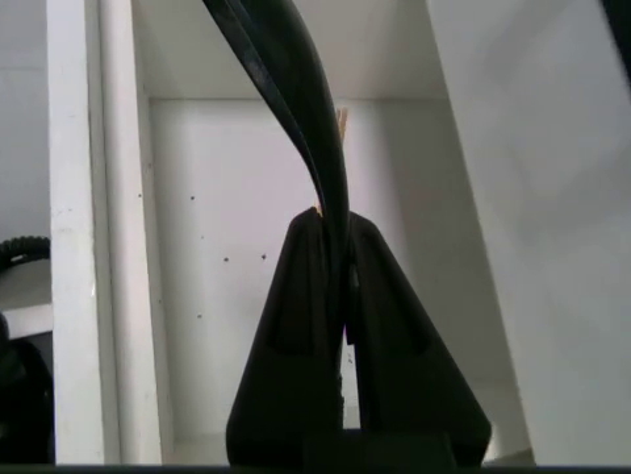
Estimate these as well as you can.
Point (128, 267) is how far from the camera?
about 0.210 metres
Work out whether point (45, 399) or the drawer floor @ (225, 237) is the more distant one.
point (45, 399)
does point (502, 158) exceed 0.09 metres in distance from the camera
yes
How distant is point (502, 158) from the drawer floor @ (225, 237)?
about 0.239 metres
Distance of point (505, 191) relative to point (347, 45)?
about 0.204 metres
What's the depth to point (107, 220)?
about 0.208 metres
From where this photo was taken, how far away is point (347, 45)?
about 0.350 metres
